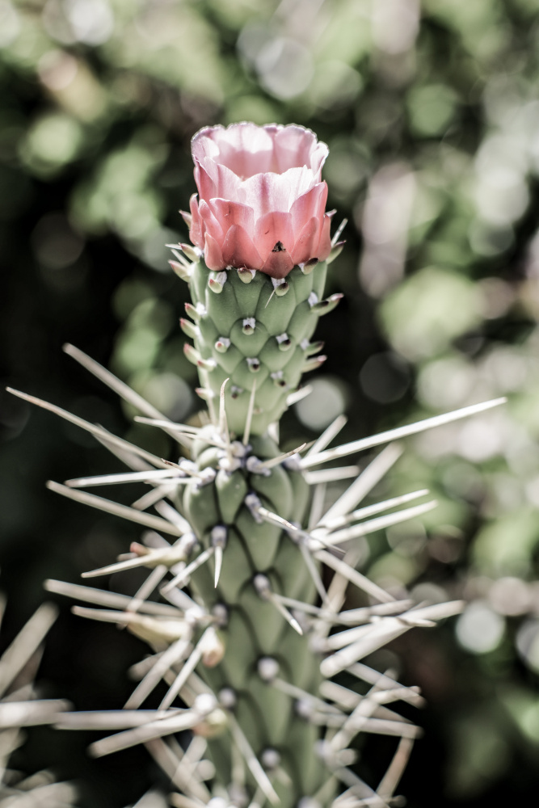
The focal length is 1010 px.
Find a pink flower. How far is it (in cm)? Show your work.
Pixel: (259, 197)
Edge pixels: (240, 124), (280, 276)
Size in the image = √((280 − 240)² + (276 − 124)²) = 157 px
Actual size ≈ 3.4 cm
Distance from the camera = focal length × actual size / size in the image = 1010 × 3.4 / 157 = 21.9 cm
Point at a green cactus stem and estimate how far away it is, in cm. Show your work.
Pixel: (254, 337)
Edge pixels: (235, 434), (266, 275)
Size in the image = √((266 − 235)² + (434 − 275)²) = 162 px
Actual size ≈ 3.7 cm
Distance from the camera = focal length × actual size / size in the image = 1010 × 3.7 / 162 = 23.1 cm
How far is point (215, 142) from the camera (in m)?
0.231
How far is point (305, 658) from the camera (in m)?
0.277
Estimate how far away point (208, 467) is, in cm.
25.2
